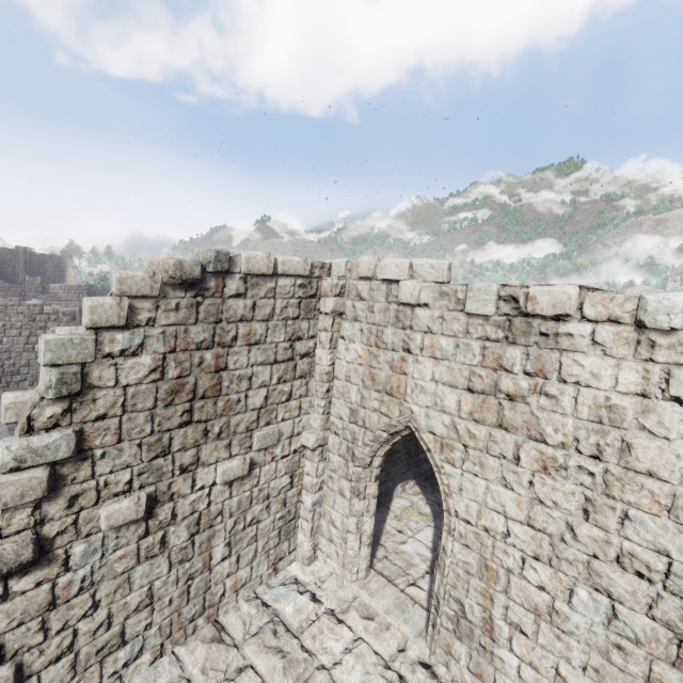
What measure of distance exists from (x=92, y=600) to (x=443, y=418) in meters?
5.84

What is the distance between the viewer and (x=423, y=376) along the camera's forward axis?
5.82 meters

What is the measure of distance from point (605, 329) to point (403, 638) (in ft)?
21.1

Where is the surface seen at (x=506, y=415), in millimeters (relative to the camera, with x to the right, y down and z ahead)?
(2361, 1062, 4891)

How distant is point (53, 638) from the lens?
463cm

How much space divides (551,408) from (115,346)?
5.92 m

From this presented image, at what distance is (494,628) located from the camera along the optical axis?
528 cm

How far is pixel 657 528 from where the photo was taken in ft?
12.6

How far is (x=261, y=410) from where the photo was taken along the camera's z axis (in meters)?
6.54

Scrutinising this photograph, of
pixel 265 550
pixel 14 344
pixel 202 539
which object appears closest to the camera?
pixel 202 539

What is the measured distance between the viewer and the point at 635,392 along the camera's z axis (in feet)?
12.9

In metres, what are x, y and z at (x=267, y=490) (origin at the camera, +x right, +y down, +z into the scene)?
(-1.52, 3.05, 7.00)

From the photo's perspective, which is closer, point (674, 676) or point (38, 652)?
point (674, 676)

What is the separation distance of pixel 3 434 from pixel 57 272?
50.6 meters

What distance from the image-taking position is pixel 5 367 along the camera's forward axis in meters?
18.2

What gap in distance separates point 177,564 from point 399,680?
4200 mm

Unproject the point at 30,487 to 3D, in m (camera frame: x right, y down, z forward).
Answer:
(-3.81, 1.79, 4.19)

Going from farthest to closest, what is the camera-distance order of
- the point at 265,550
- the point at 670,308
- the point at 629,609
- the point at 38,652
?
the point at 265,550 → the point at 38,652 → the point at 629,609 → the point at 670,308

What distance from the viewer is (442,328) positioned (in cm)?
554

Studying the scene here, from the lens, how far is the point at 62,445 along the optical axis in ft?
14.3

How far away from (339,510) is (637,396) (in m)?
5.73

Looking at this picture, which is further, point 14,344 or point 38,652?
point 14,344
